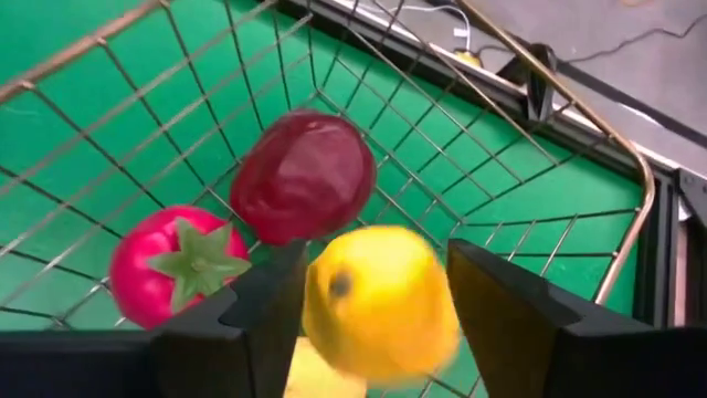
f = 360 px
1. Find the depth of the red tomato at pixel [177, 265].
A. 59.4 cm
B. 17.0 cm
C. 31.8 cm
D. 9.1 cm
B
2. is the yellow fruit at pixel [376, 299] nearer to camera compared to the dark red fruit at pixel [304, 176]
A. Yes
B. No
A
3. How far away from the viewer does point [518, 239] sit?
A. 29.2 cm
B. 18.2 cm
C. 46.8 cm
A
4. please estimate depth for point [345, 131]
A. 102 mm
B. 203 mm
B
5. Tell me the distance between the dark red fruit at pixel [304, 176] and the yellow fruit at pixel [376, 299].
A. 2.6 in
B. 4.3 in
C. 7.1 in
B
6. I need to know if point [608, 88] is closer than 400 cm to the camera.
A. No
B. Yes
B
